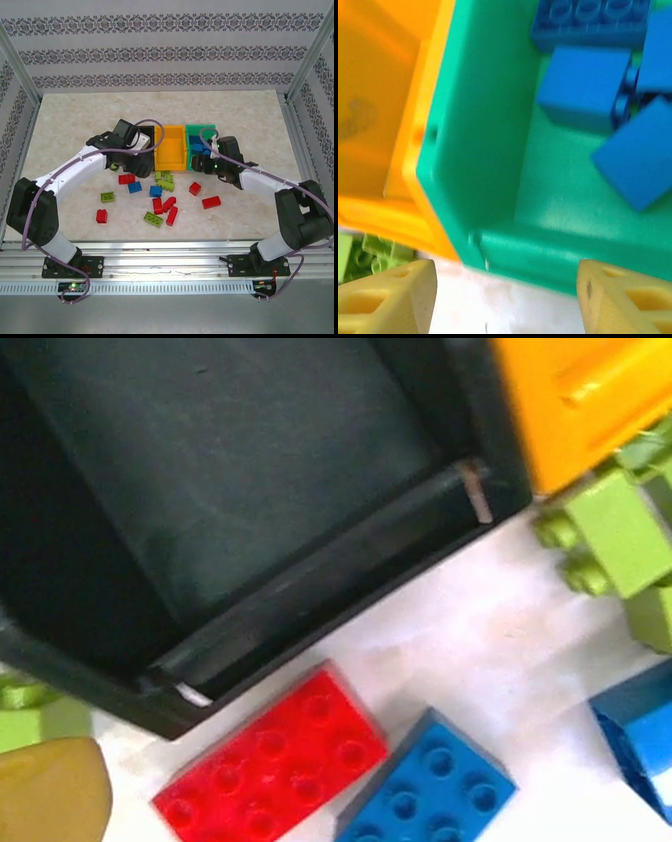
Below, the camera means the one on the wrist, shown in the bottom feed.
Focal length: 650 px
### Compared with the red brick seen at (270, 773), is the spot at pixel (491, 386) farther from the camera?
No

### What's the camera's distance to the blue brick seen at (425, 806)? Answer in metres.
0.190 metres.

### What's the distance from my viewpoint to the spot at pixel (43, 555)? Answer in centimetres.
About 16.2 centimetres from the camera.

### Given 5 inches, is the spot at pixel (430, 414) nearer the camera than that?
No

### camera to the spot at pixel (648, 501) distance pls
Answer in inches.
Estimated at 7.6 inches.

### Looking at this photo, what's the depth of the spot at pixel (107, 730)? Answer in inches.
The depth is 8.5 inches.

